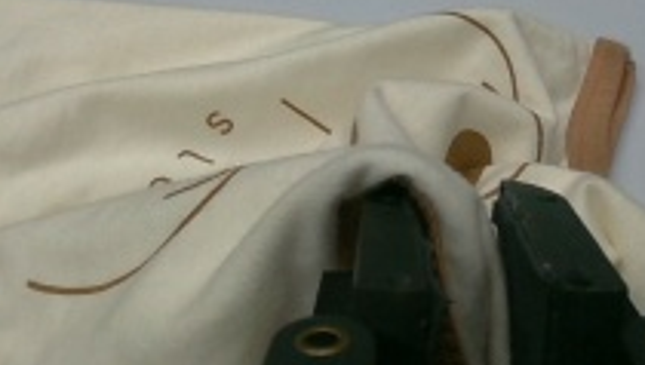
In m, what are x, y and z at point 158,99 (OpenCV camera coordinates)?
(-0.045, -0.023, 0.193)

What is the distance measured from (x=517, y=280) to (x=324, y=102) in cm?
11.1

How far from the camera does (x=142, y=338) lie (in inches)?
4.46

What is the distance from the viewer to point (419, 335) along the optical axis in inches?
2.83

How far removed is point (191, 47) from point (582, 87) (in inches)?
4.81

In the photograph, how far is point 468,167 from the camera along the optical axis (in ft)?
0.548

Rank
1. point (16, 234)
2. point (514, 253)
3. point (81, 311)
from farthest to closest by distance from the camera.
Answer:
point (16, 234)
point (81, 311)
point (514, 253)

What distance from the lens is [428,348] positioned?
0.236 ft

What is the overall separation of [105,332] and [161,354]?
0.020 meters

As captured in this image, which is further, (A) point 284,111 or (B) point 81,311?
(A) point 284,111

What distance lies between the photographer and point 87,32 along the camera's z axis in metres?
0.229

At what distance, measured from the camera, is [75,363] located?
12.6cm

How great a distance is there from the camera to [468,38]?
0.188 meters

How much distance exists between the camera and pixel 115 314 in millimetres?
127

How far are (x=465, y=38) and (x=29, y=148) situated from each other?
0.408 feet

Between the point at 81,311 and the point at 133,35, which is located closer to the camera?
the point at 81,311

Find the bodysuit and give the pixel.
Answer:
(62, 210)

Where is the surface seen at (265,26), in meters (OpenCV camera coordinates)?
(-0.018, -0.050, 0.219)
